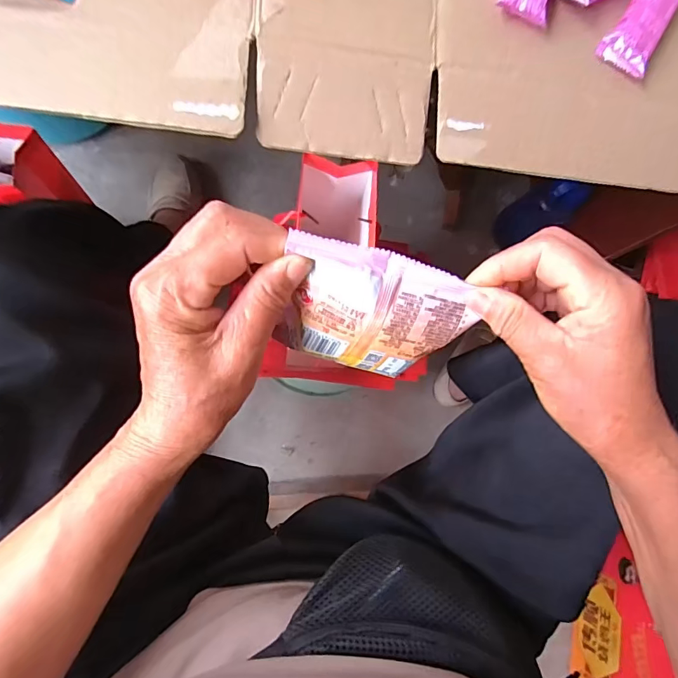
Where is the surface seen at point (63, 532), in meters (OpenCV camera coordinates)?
(-0.137, 0.098, 0.221)

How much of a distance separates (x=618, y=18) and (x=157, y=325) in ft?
1.465

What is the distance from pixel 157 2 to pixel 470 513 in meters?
0.458

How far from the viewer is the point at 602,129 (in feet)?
1.229

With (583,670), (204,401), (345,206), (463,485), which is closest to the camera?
(204,401)

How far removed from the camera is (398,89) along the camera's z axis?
367 millimetres

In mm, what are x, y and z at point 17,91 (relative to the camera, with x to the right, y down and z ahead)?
(-220, -168, 334)

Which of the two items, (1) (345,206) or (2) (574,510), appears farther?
(1) (345,206)

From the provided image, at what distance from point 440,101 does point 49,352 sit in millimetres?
352

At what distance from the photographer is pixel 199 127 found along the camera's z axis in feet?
1.148

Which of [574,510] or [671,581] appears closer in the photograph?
[671,581]

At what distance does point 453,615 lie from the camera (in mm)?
277

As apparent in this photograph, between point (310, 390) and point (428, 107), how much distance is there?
0.505m

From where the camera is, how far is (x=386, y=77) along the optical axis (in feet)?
1.199

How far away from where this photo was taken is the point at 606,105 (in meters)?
0.376

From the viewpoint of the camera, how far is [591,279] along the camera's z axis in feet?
0.671

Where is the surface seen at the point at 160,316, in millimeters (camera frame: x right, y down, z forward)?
(-80, -9, 207)

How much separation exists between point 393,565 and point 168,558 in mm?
165

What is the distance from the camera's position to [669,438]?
0.203 meters

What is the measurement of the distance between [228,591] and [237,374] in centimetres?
19.8

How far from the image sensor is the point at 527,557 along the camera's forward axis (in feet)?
1.043

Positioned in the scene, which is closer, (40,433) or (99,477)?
(99,477)

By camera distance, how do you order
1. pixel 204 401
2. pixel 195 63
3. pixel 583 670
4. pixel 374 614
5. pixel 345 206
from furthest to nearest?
pixel 583 670 > pixel 345 206 > pixel 195 63 > pixel 374 614 > pixel 204 401
